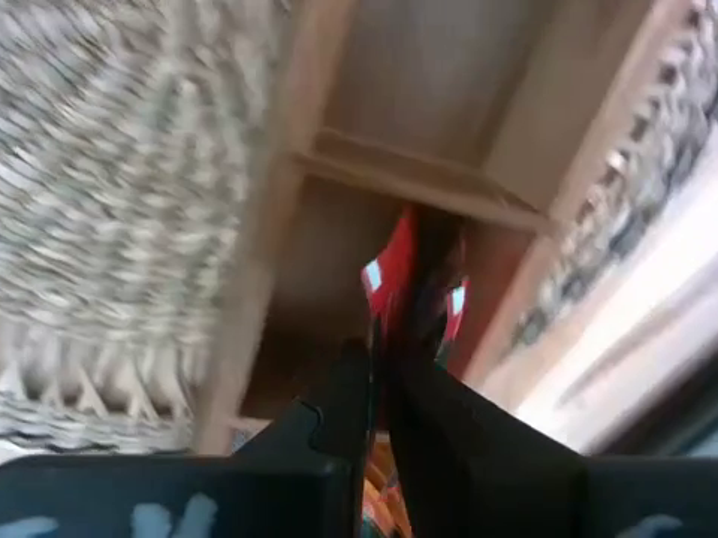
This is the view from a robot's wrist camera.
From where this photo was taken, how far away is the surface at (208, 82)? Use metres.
Its depth is about 0.139m.

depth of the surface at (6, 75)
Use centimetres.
That's 12.8cm.

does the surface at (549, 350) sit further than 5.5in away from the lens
yes

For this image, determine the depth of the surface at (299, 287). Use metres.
I'd estimate 0.168m.

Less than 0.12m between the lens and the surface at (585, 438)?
no

